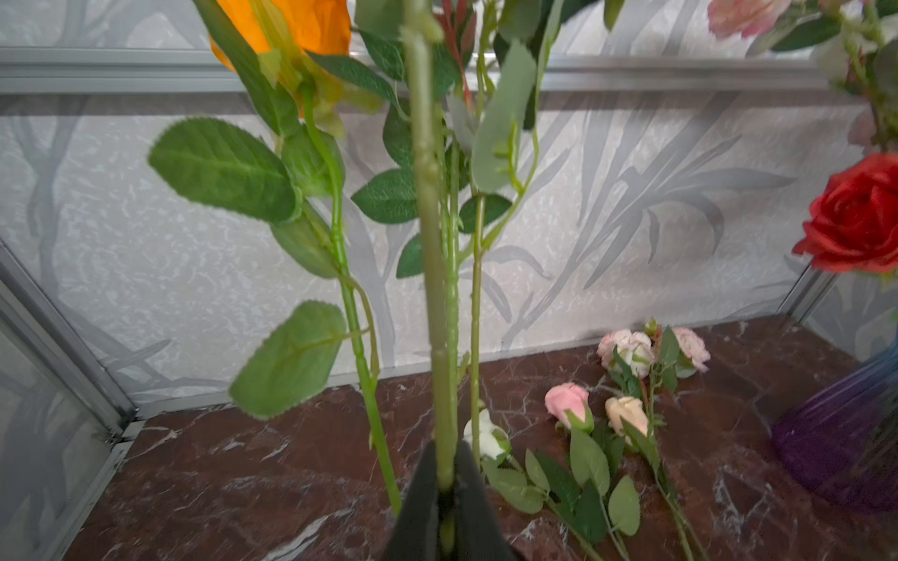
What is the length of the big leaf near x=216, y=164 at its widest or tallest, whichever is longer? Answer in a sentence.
I'd guess 0.043 meters.
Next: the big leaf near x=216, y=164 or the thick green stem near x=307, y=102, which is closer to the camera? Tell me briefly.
The big leaf.
